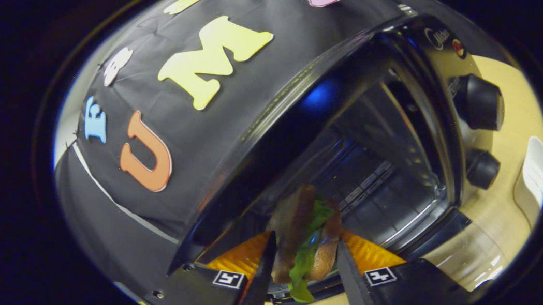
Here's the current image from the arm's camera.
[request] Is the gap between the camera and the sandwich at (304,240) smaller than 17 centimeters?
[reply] yes
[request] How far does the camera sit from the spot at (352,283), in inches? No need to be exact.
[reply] 2 inches
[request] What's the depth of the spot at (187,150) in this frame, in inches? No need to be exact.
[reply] 21 inches
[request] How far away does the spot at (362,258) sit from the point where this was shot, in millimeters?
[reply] 71 millimeters
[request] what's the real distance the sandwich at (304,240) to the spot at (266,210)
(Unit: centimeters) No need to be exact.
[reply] 30 centimeters
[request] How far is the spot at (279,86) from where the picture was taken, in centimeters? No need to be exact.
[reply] 45 centimeters
